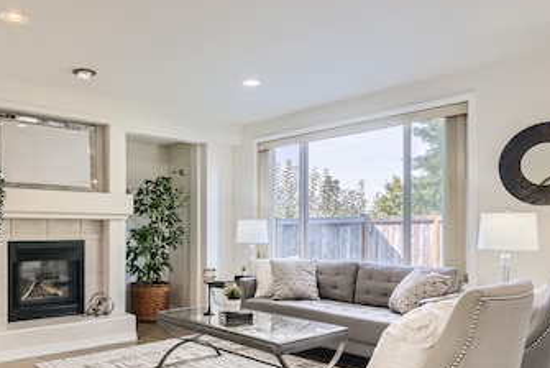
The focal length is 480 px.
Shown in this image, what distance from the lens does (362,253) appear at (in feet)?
16.5

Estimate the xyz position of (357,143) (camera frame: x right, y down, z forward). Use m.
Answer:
(0.81, -0.40, 5.20)

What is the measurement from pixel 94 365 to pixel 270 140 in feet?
10.8

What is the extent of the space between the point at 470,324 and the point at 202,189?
4749 mm

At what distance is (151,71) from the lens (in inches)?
156

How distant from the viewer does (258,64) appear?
12.9 feet

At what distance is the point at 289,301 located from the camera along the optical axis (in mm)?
4535

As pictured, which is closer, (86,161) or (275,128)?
(86,161)

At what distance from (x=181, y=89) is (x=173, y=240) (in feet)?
7.01

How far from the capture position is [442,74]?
444cm

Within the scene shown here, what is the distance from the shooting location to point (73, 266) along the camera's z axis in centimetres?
459

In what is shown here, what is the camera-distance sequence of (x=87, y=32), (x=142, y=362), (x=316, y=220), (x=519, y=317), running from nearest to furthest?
1. (x=519, y=317)
2. (x=87, y=32)
3. (x=142, y=362)
4. (x=316, y=220)

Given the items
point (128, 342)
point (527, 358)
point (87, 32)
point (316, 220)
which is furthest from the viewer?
point (316, 220)

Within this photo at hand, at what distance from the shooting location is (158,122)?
17.3ft

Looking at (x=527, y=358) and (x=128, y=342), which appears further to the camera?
(x=128, y=342)

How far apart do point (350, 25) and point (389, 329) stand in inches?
88.0

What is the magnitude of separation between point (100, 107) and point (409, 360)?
4098 millimetres

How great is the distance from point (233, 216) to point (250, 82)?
2202 mm

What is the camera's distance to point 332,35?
342 cm

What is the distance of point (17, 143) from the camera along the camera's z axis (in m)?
4.19

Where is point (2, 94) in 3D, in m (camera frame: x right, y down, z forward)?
(-2.41, -0.80, 4.00)

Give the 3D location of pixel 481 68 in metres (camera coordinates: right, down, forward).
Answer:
(1.62, -0.91, 4.25)

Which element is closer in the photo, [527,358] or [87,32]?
[527,358]
